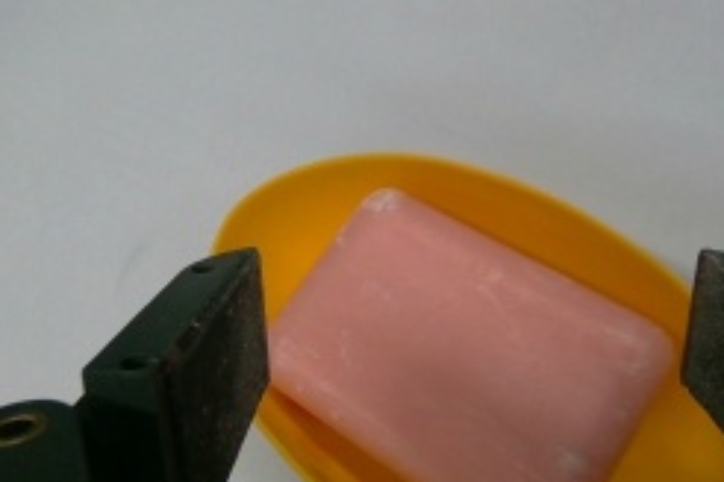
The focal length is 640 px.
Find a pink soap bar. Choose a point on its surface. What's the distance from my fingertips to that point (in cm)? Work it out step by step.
Where the fingertips would meet: at (473, 304), depth: about 11.2 cm
Pink soap bar: at (472, 365), depth: about 12.5 cm
Forward = object depth - fingertip depth = 12.5 - 11.2 = 1.3 cm
Right of the fingertips: about 0.1 cm
Down from the fingertips: about 1.3 cm
Total distance = sqrt(forward^2 + right^2 + down^2) = sqrt(1.3^2 + 0.1^2 + 1.3^2) = 1.8 cm
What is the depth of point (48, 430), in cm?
6.5
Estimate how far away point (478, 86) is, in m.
0.22
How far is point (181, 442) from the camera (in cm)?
7.1
